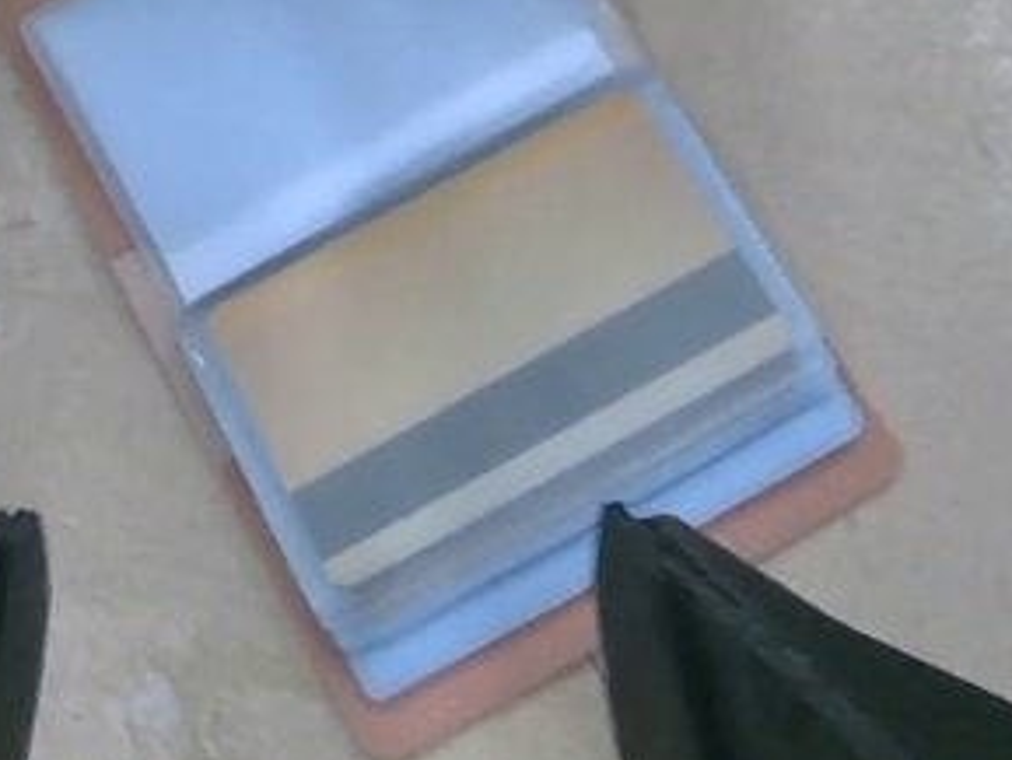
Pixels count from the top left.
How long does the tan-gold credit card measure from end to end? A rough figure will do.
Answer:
9cm
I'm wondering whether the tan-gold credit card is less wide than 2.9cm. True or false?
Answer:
false
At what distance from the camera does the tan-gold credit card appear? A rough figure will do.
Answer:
26cm
